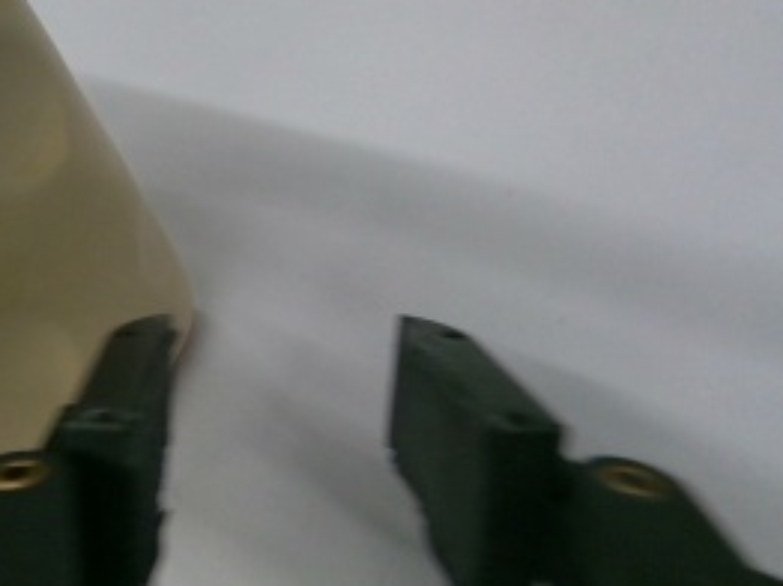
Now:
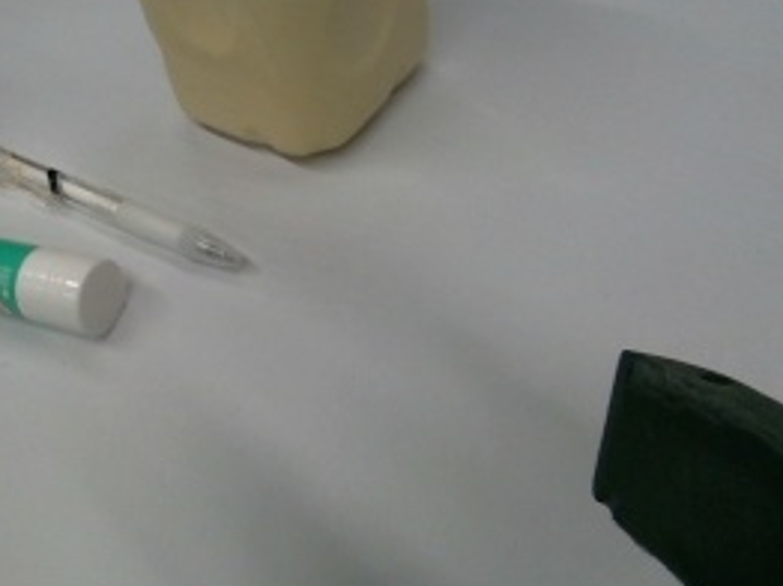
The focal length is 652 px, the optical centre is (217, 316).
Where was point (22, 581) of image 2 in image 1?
out of view
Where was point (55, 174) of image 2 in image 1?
out of view
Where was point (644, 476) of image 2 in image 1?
on the gripper
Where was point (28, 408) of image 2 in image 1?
out of view
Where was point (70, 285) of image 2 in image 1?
out of view
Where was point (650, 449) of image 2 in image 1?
on the gripper
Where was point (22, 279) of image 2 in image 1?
out of view
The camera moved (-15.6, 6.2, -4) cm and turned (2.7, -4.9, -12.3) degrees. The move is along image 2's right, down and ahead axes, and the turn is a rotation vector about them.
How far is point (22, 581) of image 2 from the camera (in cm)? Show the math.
In image 1: out of view, so can't triangulate
Estimated depth ≈ 17.9 cm
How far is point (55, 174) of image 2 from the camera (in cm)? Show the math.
In image 1: out of view, so can't triangulate
Estimated depth ≈ 25.8 cm
